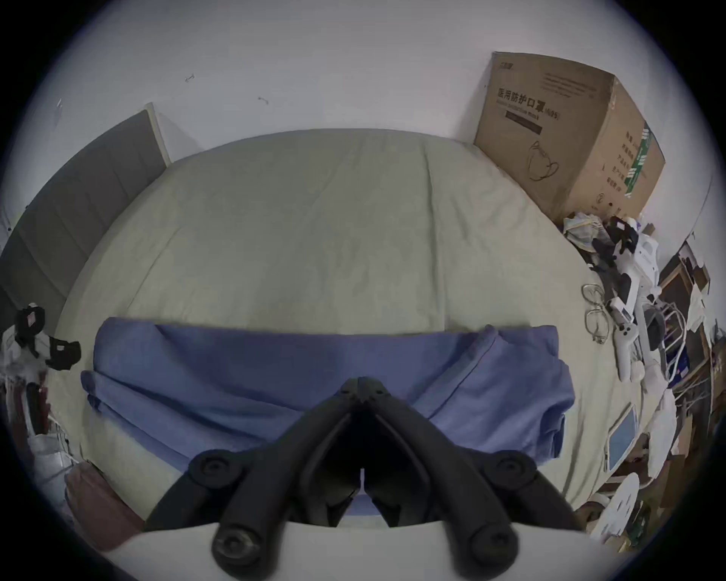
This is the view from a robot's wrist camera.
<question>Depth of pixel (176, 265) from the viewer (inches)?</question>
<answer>10.5 inches</answer>
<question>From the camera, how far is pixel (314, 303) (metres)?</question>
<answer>0.241 metres</answer>
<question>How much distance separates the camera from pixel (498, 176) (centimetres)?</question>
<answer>52.7 centimetres</answer>
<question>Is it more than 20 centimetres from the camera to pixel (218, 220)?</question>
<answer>Yes</answer>
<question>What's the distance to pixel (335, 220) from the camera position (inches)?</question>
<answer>13.0 inches</answer>
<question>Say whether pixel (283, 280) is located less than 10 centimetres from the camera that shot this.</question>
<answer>No</answer>
